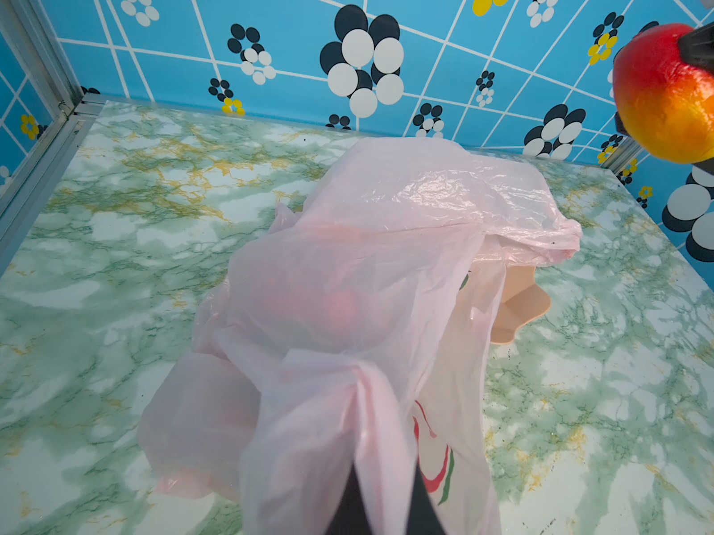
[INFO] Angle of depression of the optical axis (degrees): 55
